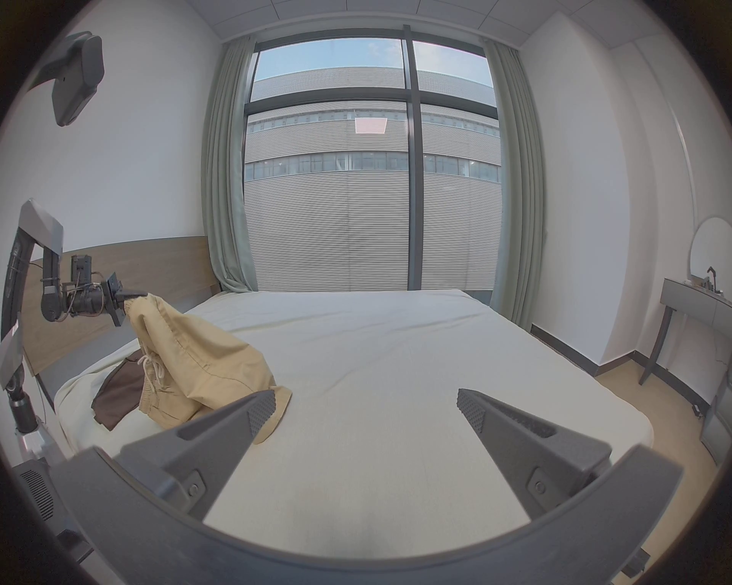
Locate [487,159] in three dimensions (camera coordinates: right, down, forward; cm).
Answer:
(99.7, -109.3, 125.3)

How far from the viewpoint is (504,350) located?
0.64 m

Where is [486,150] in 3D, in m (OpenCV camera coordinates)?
(0.989, -1.170, 1.236)

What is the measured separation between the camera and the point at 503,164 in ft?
3.79

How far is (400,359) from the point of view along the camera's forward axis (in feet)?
2.08

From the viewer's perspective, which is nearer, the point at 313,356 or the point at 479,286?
the point at 313,356

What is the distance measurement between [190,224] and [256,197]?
0.55 meters

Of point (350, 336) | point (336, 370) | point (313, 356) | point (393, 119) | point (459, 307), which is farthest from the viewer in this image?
point (393, 119)

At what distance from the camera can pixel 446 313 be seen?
39.80 inches

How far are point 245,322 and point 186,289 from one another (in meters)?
0.65

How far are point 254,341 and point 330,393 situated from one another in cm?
43.1

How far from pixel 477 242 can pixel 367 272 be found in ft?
3.04

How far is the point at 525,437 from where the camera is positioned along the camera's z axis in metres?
0.05

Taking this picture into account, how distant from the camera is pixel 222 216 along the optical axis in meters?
1.22

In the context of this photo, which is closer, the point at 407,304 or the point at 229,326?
the point at 229,326

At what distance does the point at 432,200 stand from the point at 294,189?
3.463 feet

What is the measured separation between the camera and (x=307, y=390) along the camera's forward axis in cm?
49.2

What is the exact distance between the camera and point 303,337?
77.5 cm

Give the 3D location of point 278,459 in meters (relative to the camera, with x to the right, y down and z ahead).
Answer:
(-0.170, 0.323, 0.294)

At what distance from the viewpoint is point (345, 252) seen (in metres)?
1.53

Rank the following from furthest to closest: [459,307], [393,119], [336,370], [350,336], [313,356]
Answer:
[393,119] > [459,307] > [350,336] > [313,356] > [336,370]

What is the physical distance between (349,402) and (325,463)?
168 mm
